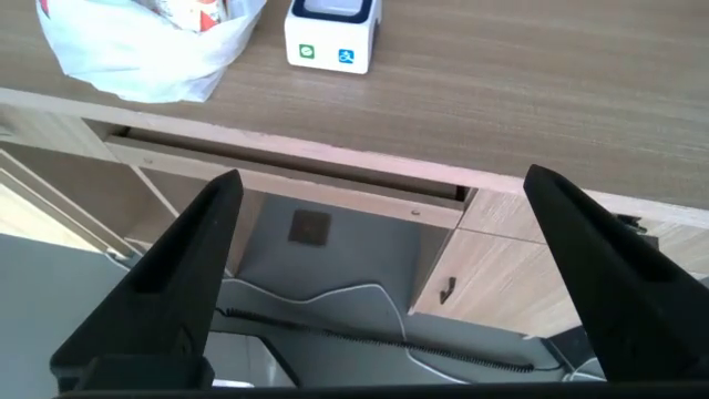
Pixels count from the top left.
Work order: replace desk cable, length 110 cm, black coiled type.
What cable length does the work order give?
The work order gives a cable length of 110 cm.
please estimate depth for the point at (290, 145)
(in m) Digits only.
0.377
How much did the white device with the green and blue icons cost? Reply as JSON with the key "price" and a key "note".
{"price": null, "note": "The price can't be told from the photo."}
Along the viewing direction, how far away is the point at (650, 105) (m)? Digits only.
0.423
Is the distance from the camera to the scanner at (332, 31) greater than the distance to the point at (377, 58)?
No
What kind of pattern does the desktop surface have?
It has a streaky wood-grain pattern.
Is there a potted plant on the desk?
No, there isn't.
